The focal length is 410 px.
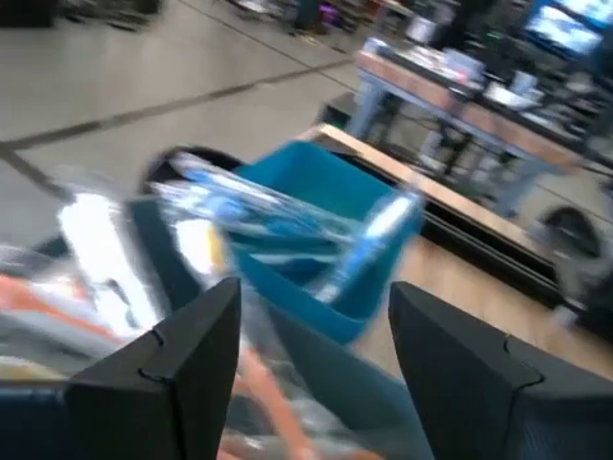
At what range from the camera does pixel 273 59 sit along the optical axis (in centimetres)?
421.7

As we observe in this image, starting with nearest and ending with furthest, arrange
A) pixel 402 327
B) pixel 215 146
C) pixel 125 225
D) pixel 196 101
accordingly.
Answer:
1. pixel 402 327
2. pixel 125 225
3. pixel 215 146
4. pixel 196 101

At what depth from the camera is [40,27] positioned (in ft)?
8.809

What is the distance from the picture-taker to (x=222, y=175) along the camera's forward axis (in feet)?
0.794

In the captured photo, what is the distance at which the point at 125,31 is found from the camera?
329.4 cm

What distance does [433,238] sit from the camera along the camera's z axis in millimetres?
462

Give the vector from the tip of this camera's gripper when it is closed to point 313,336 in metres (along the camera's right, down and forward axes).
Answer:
(0.000, 0.033, 0.097)

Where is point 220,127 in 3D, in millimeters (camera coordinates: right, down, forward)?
(-536, -635, 2534)

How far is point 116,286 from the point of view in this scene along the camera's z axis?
143 mm

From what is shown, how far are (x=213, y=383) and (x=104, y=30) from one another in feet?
12.400

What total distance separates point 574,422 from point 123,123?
7.845 ft

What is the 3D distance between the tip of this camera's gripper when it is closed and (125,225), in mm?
87

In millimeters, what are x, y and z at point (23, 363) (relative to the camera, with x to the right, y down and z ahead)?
(-89, 42, 123)

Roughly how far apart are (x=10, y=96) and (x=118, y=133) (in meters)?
0.536

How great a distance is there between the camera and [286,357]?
185mm

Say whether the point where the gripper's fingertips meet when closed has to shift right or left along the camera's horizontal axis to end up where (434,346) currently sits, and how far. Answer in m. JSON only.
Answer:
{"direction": "right", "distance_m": 0.022}

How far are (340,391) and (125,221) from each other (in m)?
0.130

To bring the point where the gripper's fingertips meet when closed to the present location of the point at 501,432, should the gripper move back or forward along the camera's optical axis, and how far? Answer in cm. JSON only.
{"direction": "back", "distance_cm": 4.6}

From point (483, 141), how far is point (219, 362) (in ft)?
4.678

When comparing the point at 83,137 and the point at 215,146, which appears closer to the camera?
the point at 83,137

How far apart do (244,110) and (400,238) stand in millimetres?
2753

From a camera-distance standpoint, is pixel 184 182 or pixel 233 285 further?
pixel 184 182

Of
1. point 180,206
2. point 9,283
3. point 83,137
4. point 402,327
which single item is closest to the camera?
point 402,327

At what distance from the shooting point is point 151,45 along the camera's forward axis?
3246 mm

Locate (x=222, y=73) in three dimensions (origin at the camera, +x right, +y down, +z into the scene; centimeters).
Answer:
(-68.6, -127.6, 334.2)

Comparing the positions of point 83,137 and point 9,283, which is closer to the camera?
point 9,283

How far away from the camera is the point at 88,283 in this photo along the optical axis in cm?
13.9
